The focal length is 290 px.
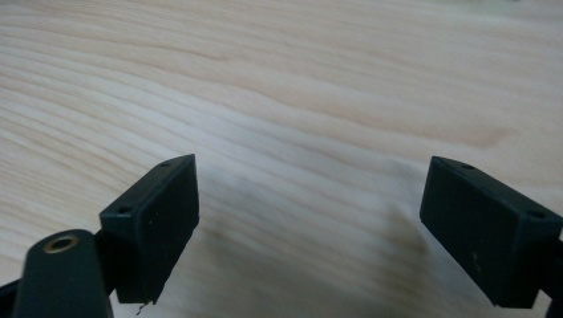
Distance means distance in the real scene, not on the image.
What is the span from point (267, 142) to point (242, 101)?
26mm

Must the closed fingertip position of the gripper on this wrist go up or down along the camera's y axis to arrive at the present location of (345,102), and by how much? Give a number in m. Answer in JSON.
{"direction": "up", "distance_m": 0.032}

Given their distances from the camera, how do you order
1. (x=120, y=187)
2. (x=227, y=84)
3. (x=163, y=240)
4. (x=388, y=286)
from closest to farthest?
1. (x=163, y=240)
2. (x=388, y=286)
3. (x=120, y=187)
4. (x=227, y=84)

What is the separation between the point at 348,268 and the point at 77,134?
12.9 cm

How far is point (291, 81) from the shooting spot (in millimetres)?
140

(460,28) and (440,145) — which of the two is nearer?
(440,145)

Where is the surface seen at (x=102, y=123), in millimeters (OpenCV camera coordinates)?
(-82, -16, 132)

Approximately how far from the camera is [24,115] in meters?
0.136

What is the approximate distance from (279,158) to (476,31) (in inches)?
5.11

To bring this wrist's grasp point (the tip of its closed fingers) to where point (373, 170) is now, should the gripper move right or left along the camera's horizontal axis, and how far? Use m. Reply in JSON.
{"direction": "right", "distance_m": 0.028}

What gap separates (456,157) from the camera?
11.7cm

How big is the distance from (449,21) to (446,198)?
125mm

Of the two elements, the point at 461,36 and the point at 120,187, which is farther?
the point at 461,36

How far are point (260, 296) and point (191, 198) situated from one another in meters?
0.040

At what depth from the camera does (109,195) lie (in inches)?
4.50

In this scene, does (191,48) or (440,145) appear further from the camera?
(191,48)

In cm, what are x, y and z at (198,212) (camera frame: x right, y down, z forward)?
(-3.1, 2.0, 10.9)

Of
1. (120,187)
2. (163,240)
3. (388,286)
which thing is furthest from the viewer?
(120,187)

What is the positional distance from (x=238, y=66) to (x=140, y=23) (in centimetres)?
7.2

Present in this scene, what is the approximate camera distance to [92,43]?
0.160 metres

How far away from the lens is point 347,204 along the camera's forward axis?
0.109m

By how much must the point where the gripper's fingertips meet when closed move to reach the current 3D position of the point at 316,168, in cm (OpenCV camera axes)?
(0.6, -0.2, 0.4)

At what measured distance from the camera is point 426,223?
10.2 cm

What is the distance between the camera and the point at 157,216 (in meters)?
0.069

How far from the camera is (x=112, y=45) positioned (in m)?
0.158

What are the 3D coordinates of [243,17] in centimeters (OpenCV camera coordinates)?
(-2.2, -8.1, 16.6)

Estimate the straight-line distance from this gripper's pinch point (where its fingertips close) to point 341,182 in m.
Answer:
0.015
